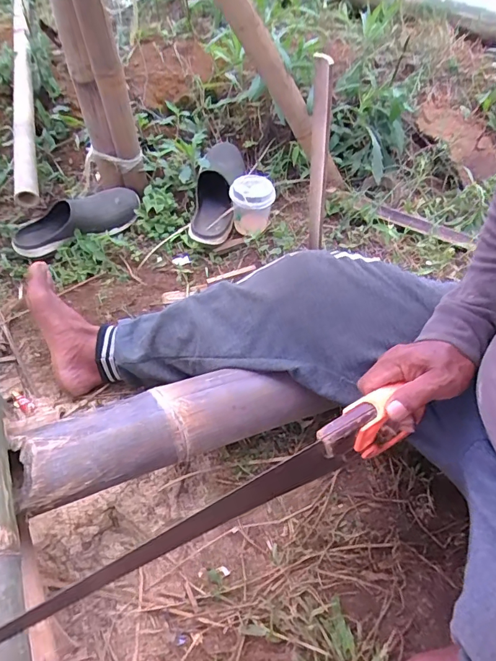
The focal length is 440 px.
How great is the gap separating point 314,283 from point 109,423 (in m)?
0.305

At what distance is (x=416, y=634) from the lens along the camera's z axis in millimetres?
518

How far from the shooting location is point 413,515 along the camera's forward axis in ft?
1.946

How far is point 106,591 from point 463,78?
4.103 feet

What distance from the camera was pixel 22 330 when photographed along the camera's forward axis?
82.8 centimetres

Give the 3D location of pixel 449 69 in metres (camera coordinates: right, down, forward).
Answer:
(0.476, -0.617, 1.044)

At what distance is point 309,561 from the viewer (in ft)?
1.844

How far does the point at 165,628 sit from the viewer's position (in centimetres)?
52.7

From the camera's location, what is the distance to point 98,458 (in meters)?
0.497

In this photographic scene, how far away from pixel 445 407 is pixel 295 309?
0.691 ft

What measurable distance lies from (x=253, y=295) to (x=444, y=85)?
81.7 cm

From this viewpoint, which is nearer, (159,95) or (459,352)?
(459,352)

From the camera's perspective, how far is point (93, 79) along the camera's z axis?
33.07 inches

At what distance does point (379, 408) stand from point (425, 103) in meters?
0.884

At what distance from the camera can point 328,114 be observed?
2.122 feet

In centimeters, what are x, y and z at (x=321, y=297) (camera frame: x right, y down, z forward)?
(9.3, -4.2, 56.1)

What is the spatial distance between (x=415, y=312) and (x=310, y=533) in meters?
0.316

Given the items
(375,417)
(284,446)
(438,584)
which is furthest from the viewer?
(284,446)

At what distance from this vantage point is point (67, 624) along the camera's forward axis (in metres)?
0.533

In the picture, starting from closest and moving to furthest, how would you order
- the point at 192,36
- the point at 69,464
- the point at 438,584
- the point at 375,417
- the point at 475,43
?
the point at 375,417 → the point at 69,464 → the point at 438,584 → the point at 475,43 → the point at 192,36

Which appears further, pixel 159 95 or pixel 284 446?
pixel 159 95

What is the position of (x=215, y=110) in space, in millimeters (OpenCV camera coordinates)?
(-78, -529, 1058)

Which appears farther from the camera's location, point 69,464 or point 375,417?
point 69,464
